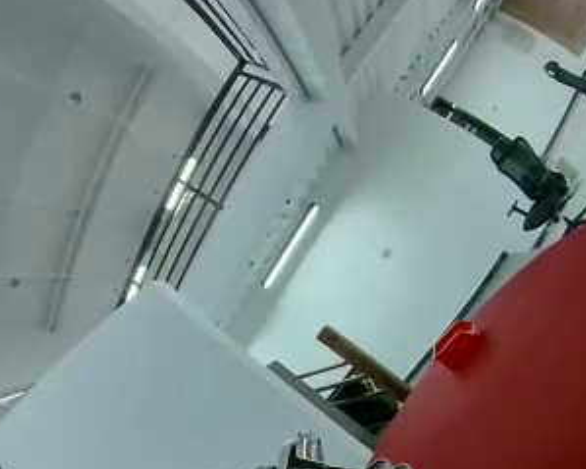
Question: How far into the scene is the spot at pixel column 502, row 242, counting from the camera, in feet? Digits only.
Answer: 11.2

Question: Tell me how far into the scene the spot at pixel column 293, row 273 sits, measured from the camera. [feet] Digits only.
Answer: 13.7

Question: Does the camera see the spot at pixel column 528, row 118 from a shorter distance than the spot at pixel column 357, row 154? (Y/N)
Answer: N

Question: When you look at this photo, can you tell me which of the two, the spot at pixel column 167, row 99 or the spot at pixel column 222, row 203, is positioned farther away from the camera that took it?
Answer: spot at pixel column 167, row 99

Question: If I'm looking through this camera, how far away is the spot at pixel column 242, row 50, in feet? Digits only.
Answer: 10.9

Question: Q: distance between the spot at pixel column 167, row 99 and the spot at pixel column 502, row 242, in feet? Digits only.
Answer: 19.1

Question: Next, the distance between the spot at pixel column 242, row 50 and the spot at pixel column 222, row 203. [feet] Digits only.
Answer: 5.9

